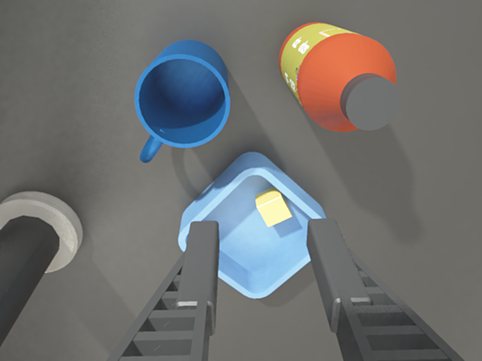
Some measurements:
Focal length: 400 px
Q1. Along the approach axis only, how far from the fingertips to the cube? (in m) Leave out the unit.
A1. 0.253

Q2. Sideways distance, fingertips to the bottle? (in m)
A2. right 0.056

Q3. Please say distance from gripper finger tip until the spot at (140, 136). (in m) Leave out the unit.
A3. 0.303

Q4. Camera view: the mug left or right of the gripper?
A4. left

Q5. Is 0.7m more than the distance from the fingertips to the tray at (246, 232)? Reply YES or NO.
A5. YES

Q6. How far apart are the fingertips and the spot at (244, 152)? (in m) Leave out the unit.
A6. 0.295

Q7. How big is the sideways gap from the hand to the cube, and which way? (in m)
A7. right 0.030

